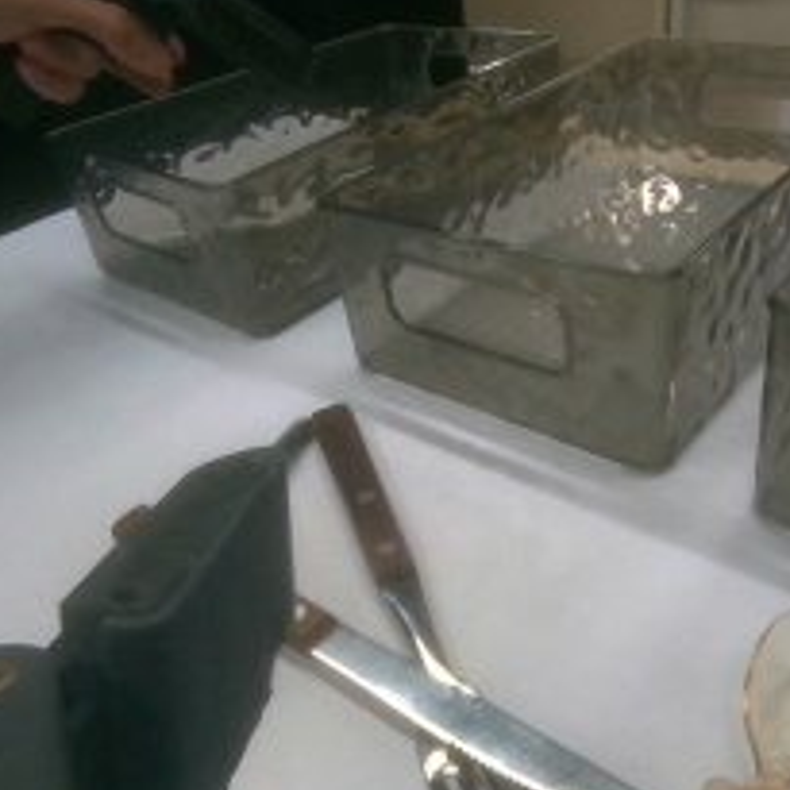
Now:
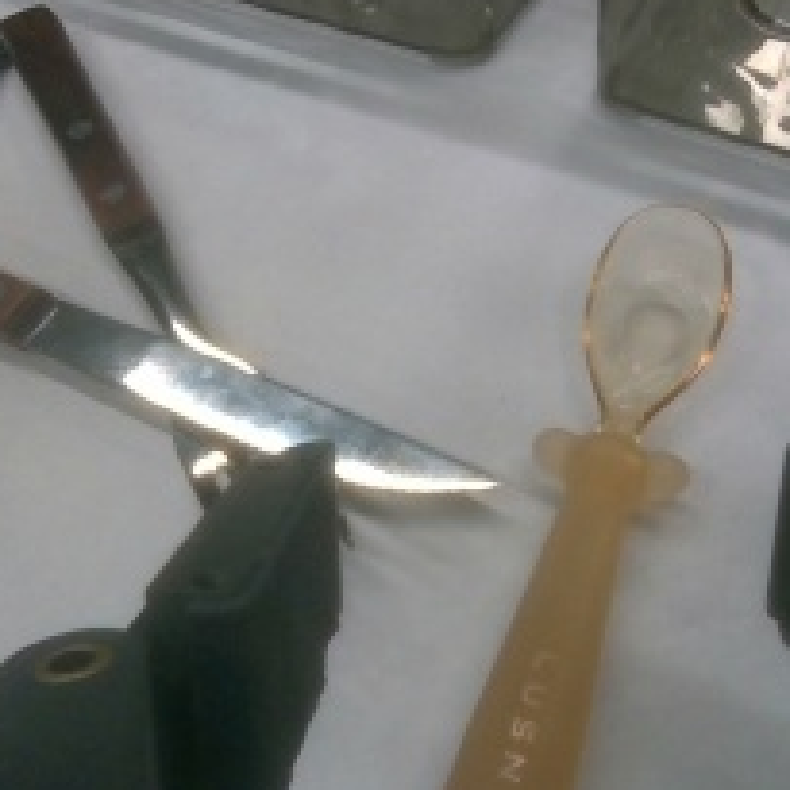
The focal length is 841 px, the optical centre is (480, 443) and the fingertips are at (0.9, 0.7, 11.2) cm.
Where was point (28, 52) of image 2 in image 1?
[330, 435]
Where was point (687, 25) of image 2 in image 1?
out of view
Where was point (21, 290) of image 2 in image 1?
[316, 614]
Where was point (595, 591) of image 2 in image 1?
out of view
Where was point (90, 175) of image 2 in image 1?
[370, 532]
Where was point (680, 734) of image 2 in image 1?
out of view
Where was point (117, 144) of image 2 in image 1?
[390, 510]
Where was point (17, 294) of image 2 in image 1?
[313, 617]
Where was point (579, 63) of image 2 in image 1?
[739, 481]
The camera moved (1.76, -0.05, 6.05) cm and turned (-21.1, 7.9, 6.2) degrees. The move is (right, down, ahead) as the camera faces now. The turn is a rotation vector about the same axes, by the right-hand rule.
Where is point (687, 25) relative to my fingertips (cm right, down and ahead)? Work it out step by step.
Same point in image 1: out of view, so can't triangulate
Estimated depth ≈ 17.8 cm
Right of the camera = (x - centre x) · depth / focal length = (687 - 480) · 17.8 / 841 = 4.4 cm
Down from the camera = (y - centre y) · depth / focal length = (25 - 443) · 17.8 / 841 = -8.8 cm
Offset = (right, down, depth) - fingertips = (4.4, -8.8, 17.8) - (0.9, 0.7, 11.2) = (3.5, -9.5, 6.6) cm
Between the fingers? no
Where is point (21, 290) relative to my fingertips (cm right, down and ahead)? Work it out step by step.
Same point in image 1: (316, 614)
Lens distortion: small
With the camera's turn undone = (316, 614) rotated by (21.1, -7.9, -6.2) degrees = (196, 325)
Disparity in x = 196 - 21 = 175 px
Pixels from centre = 196 - 480 = -284 px
Depth = (focal length · move right - pixels from centre · move ahead) / disparity = (841 · 1.76 - (-284) · 6.05) / 175 = (1480.16 - (-1718.2)) / 175 = 3198.36 / 175 = 18.3 cm
Right of the camera = (x - centre x) · depth / focal length = (21 - 480) · 18.3 / 841 = -10.0 cm
Down from the camera = (y - centre y) · depth / focal length = (290 - 443) · 18.3 / 841 = -3.3 cm
Offset = (right, down, depth) - fingertips = (-10.0, -3.3, 18.3) - (0.9, 0.7, 11.2) = (-10.9, -4.0, 7.1) cm
Between the fingers? no
